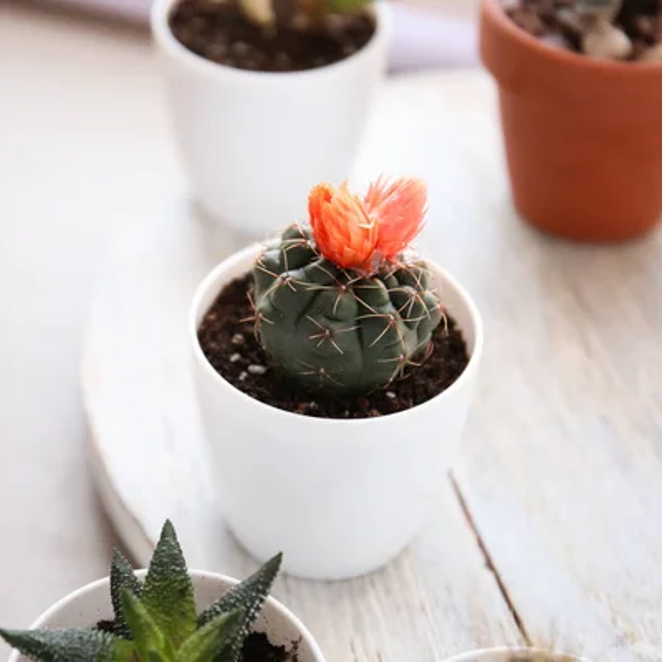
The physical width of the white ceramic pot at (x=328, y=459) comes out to 8.1 centimetres.
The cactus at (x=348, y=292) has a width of 4.4 centimetres.
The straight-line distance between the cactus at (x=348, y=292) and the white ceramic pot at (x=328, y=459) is 4.1 centimetres.
